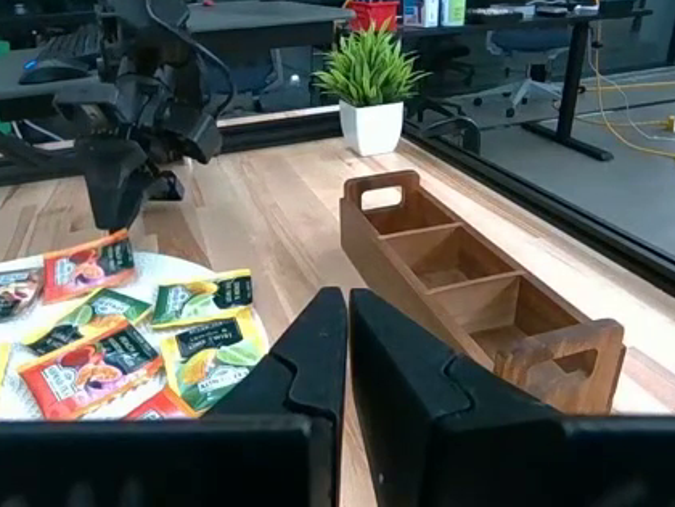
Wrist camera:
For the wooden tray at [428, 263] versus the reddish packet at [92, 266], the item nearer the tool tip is the wooden tray.
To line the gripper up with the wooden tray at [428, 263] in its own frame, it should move 8.7 cm to the right and 11.9 cm down.
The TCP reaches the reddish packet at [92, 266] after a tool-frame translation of 19.6 cm to the left, 14.2 cm down and 31.5 cm forward.
